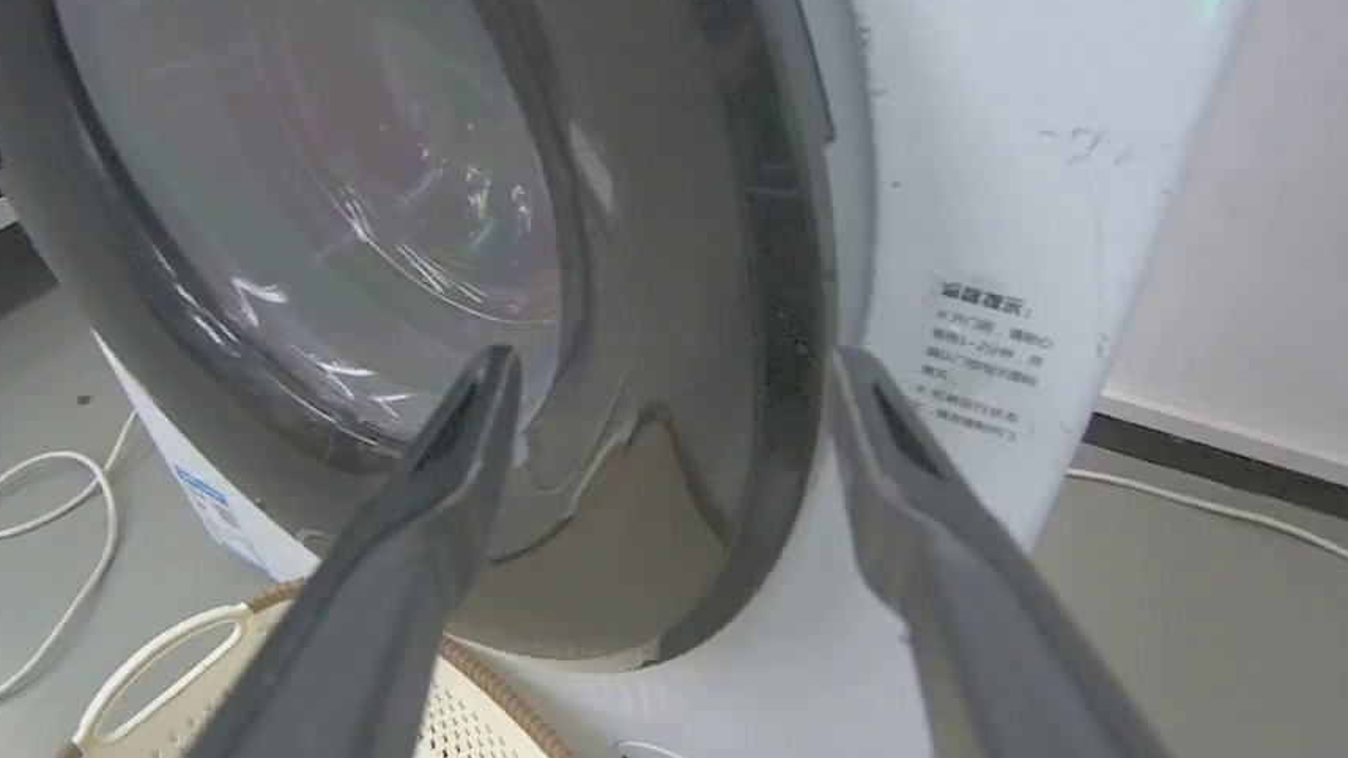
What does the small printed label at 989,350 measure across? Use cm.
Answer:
I'd say 3 cm.
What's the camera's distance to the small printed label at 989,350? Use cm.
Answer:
Somewhere near 21 cm.
